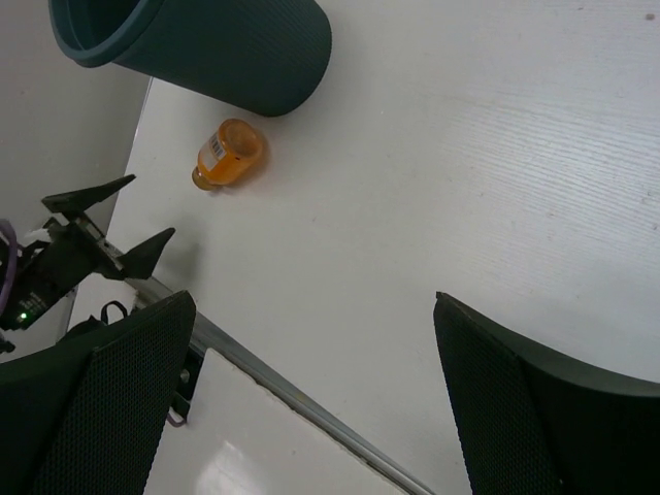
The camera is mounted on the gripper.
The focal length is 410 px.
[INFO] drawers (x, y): No drawers visible.
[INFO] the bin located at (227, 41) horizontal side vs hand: Left.
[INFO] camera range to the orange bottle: 51.2 centimeters.
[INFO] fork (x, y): Fork not visible.
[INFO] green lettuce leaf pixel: No green lettuce leaf visible.
